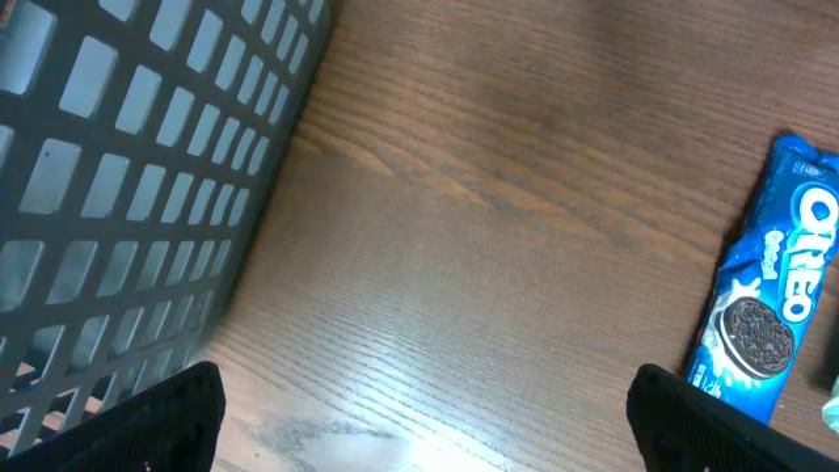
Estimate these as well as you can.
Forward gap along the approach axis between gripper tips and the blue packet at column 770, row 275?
Approximately 6.0 inches.
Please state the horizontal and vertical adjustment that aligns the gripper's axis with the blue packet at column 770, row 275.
Right: 8.5 inches and down: 2.5 inches.
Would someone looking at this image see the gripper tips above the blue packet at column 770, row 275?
No.
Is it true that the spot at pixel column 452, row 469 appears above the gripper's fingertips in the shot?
No.
